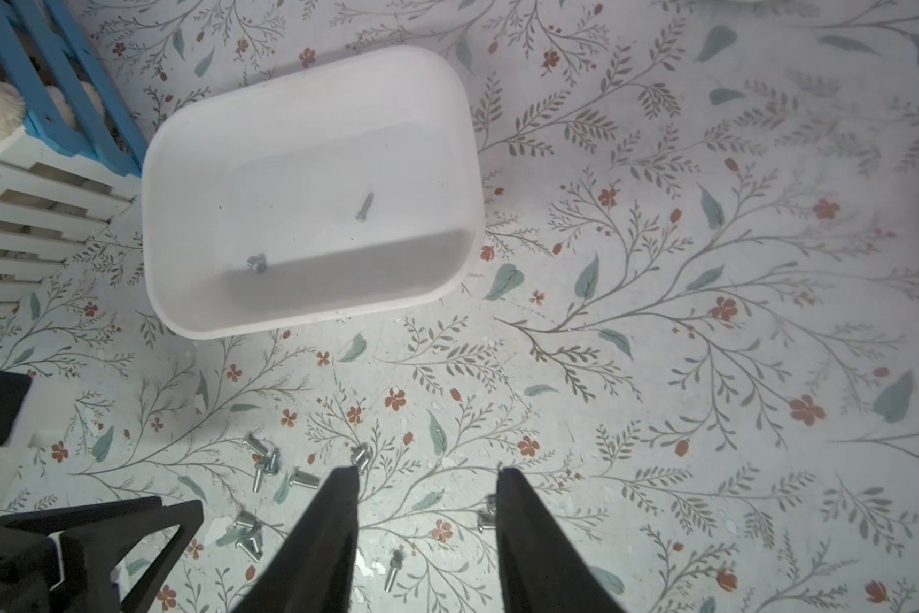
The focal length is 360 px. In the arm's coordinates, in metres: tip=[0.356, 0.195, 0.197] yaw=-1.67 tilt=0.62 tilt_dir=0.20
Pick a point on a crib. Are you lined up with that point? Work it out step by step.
Crib: at (42, 192)
Spot straight below the gripper: (474, 387)
Offset right in the image ≈ -0.336 m
Offset up in the image ≈ 0.139 m
Image right, in the arm's axes = (cos(yaw), sin(yaw)) = (cos(-1.67), sin(-1.67)) = (-0.099, -0.995)
Image up, in the arm's axes = (-sin(yaw), cos(yaw)) = (0.995, -0.099)
Move = offset right × image right + offset up × image up = -0.336 × (-0.099, -0.995) + 0.139 × (0.995, -0.099) = (0.172, 0.321) m
New position = tip + move = (0.356, 0.195) + (0.172, 0.321) = (0.528, 0.516) m
Length of the move = √(0.172² + 0.321²) = 0.364 m
Lined up (within 0.02 m)? 0.364 ≥ 0.02, so no
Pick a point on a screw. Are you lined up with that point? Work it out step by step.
Screw: at (306, 480)
Spot straight below the gripper: (474, 387)
Offset right in the image ≈ -0.135 m
Offset up in the image ≈ -0.072 m
Image right, in the arm's axes = (cos(yaw), sin(yaw)) = (cos(-1.67), sin(-1.67)) = (-0.099, -0.995)
Image up, in the arm's axes = (-sin(yaw), cos(yaw)) = (0.995, -0.099)
Move = offset right × image right + offset up × image up = -0.135 × (-0.099, -0.995) + (-0.072) × (0.995, -0.099) = (-0.058, 0.141) m
New position = tip + move = (0.356, 0.195) + (-0.058, 0.141) = (0.298, 0.336) m
Length of the move = √((-0.058)² + 0.141²) = 0.152 m
Lined up (within 0.02 m)? 0.152 ≥ 0.02, so no
